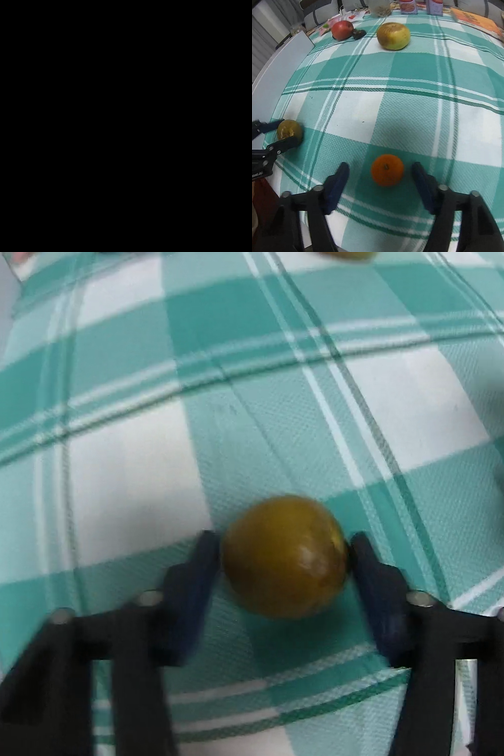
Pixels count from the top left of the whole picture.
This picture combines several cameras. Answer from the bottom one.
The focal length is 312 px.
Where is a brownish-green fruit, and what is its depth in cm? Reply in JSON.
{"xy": [284, 556], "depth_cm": 9.5}
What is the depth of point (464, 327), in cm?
19.9
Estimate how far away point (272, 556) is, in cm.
9.6
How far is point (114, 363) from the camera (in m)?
0.175
